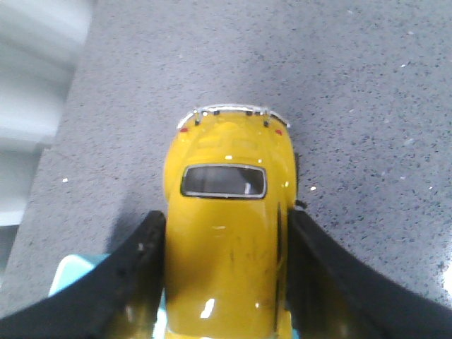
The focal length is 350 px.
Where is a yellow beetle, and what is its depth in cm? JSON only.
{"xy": [231, 172], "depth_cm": 10.0}
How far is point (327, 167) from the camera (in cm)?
29.1
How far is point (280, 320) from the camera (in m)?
0.075
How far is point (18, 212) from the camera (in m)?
0.408
